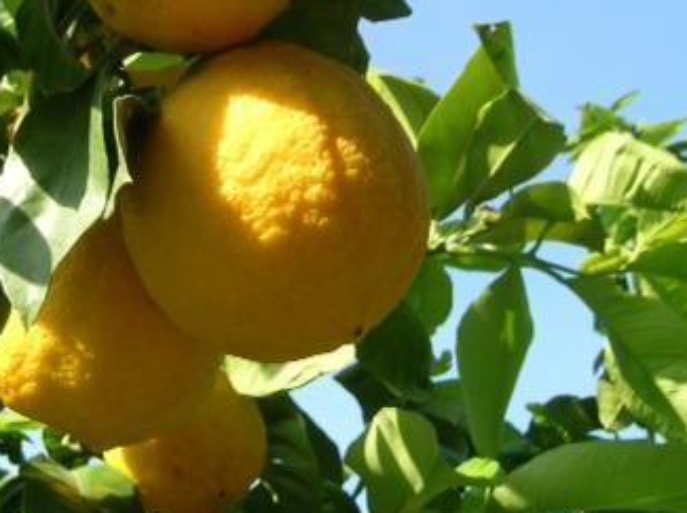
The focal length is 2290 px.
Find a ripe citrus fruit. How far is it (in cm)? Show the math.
Position in the image: (275, 203)
Endpoints: (254, 47), (296, 355)
Size in pixels = √((296 - 254)² + (355 - 47)²) = 311 px
Real size ≈ 8.1 cm
Distance = focal length × real size / size in pixels = 2290 × 8.1 / 311 = 59.6 cm
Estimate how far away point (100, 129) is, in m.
0.60
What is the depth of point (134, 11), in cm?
61.0
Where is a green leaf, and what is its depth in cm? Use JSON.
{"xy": [628, 480], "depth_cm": 74.8}
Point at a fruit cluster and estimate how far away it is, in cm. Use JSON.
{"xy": [214, 161], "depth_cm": 60.2}
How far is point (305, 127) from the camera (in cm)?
59.6
